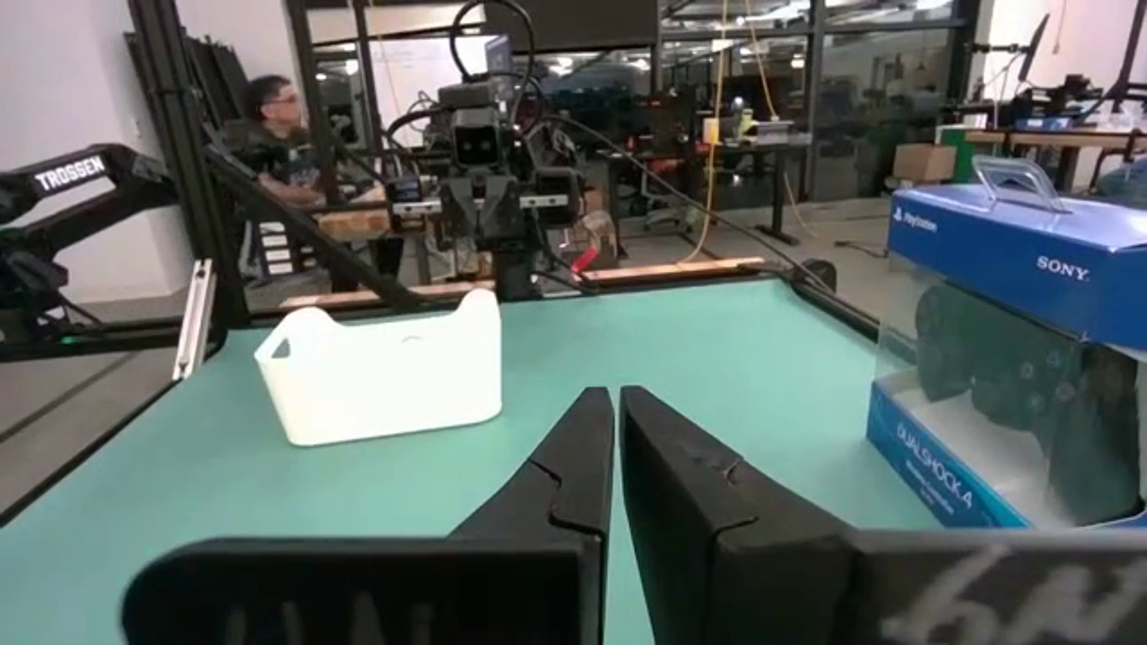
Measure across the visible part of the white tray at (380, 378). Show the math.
Physical span ~ 17.7 cm
Edges: (266, 381), (498, 357)
Span in the image = sqrt((498 - 266)**2 + (381 - 357)**2) = 233 px
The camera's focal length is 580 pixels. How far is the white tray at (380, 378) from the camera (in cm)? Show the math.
Distance = focal length * physical span / span in the image = 580 * 17.7 / 233 = 44.1 cm
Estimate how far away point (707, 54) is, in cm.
426.3
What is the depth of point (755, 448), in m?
0.426
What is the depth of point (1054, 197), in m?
0.283
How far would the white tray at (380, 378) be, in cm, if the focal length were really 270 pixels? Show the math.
Distance = focal length * physical span / span in the image = 270 * 17.7 / 233 = 20.5 cm
